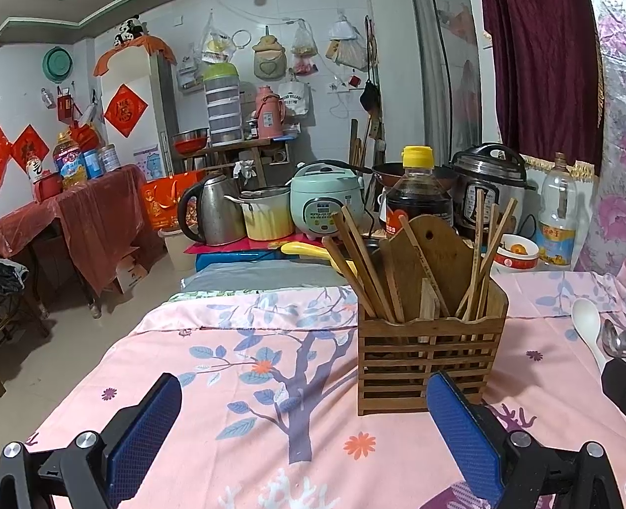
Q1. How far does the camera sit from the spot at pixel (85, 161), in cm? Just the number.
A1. 132.5

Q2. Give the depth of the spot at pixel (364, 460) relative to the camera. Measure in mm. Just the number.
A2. 234

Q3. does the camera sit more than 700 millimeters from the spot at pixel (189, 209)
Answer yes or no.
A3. Yes.

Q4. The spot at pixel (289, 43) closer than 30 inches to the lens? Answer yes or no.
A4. No.

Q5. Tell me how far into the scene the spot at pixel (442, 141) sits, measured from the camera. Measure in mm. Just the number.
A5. 1994

